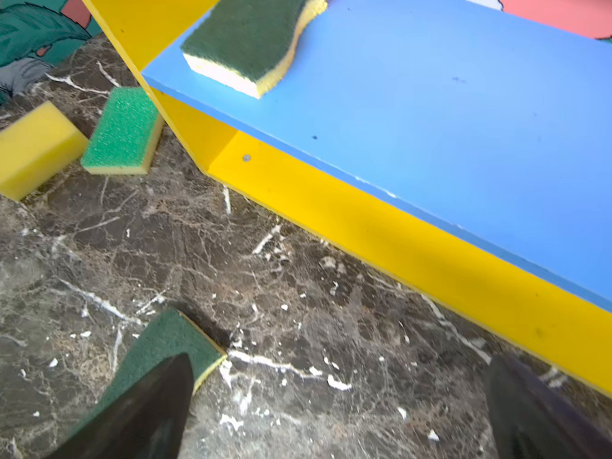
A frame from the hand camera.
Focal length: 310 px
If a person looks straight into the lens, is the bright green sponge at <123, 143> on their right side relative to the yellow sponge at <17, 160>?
no

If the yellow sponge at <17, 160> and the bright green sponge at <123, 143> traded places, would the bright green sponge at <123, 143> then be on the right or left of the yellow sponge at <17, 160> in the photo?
left

